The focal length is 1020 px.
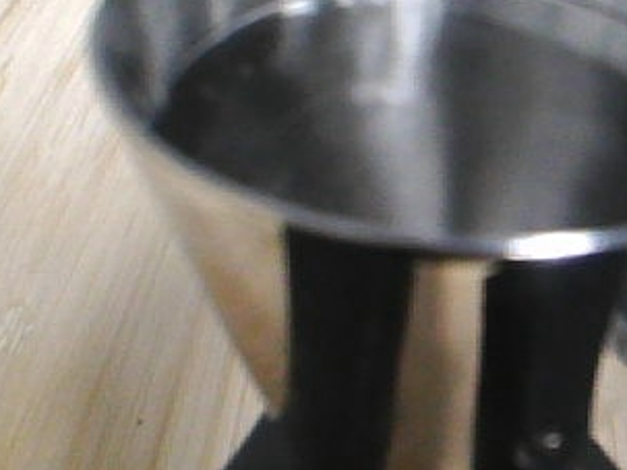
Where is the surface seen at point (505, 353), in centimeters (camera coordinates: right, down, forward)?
(1.3, 0.8, 6.9)

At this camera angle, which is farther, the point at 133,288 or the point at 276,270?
the point at 133,288

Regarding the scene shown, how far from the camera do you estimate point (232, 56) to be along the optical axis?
0.298 ft

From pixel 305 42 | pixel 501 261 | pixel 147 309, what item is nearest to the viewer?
pixel 501 261

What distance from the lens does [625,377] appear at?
0.217 metres

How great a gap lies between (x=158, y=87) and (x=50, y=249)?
15.9 cm

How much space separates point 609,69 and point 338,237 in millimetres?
65

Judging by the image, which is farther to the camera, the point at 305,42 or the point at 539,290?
the point at 305,42

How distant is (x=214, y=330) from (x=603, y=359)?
15.3 centimetres

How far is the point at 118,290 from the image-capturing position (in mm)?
228

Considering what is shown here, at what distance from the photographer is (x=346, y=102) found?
0.379ft

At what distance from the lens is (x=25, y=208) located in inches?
9.61

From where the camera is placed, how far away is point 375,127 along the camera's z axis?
4.64 inches

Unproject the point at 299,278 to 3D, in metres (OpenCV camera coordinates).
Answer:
(-0.001, 0.003, 0.068)

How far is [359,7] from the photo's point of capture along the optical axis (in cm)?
11.8

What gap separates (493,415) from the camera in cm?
7.5

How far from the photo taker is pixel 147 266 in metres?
0.235

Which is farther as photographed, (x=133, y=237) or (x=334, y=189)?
(x=133, y=237)

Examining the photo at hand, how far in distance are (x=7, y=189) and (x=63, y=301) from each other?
39 mm

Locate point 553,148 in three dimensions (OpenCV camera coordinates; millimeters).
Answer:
(28, -10, 115)

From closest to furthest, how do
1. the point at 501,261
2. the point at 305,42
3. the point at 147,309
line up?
the point at 501,261
the point at 305,42
the point at 147,309

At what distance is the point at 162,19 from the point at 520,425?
0.044 metres
